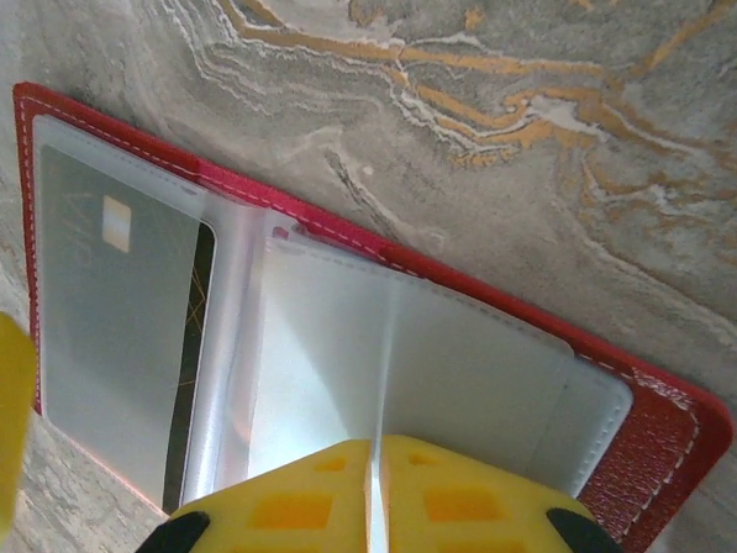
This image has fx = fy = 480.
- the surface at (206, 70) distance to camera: 0.095 meters
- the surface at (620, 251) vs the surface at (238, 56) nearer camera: the surface at (620, 251)
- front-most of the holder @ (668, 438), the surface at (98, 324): the holder @ (668, 438)
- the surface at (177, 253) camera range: 0.102 meters
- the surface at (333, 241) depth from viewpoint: 0.089 meters
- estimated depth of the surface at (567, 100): 0.067 meters
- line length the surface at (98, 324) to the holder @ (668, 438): 0.126 meters
